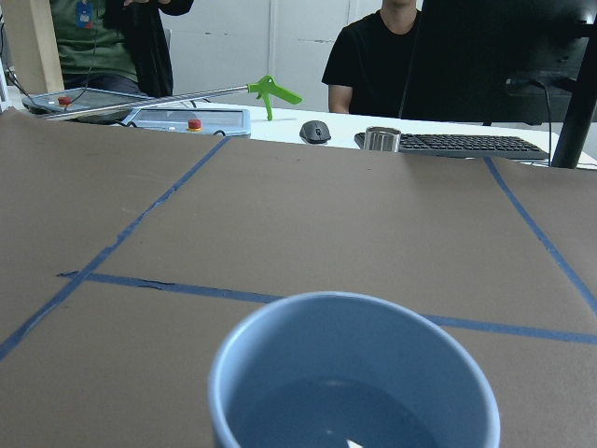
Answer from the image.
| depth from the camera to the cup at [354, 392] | 16.3cm |
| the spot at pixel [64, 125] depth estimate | 68.9cm |
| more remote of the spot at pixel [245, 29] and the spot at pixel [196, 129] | The spot at pixel [245, 29] |
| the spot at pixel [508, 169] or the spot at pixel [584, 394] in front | The spot at pixel [584, 394] |
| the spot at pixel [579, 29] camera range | 68.5cm |
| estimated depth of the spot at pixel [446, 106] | 71.4cm |
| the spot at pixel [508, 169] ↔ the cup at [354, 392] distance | 55.6cm |
